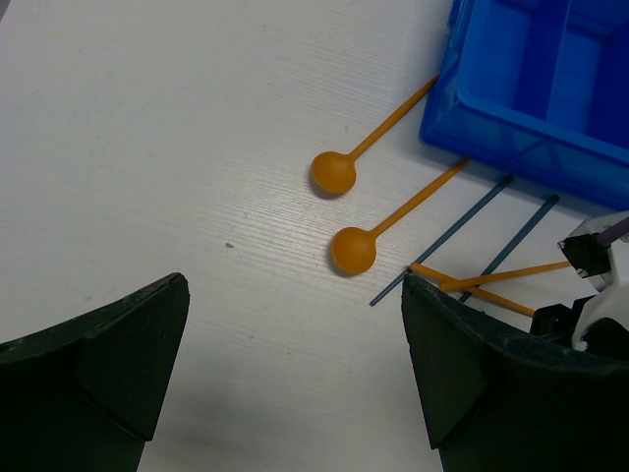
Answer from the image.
Check which of the spot at 350,366 and the spot at 162,301 is farther from the camera.
the spot at 350,366

distance from the spot at 118,54 to the spot at 437,164? A rough figure will do. Say it as you would aloud.
thirty-one centimetres

Estimate the distance that separates the spot at 162,301 and the spot at 536,265. A rough figure will do. Say it as you would aloud.
thirty-six centimetres

Based on this photo, what's the distance between the spot at 350,366 and the spot at 389,409? A rough figure will do. Say it as you would aloud.
five centimetres

What distance separates the spot at 314,176 from the camera? A rough figure will do. Say it as you would aloud.
thirty-three centimetres

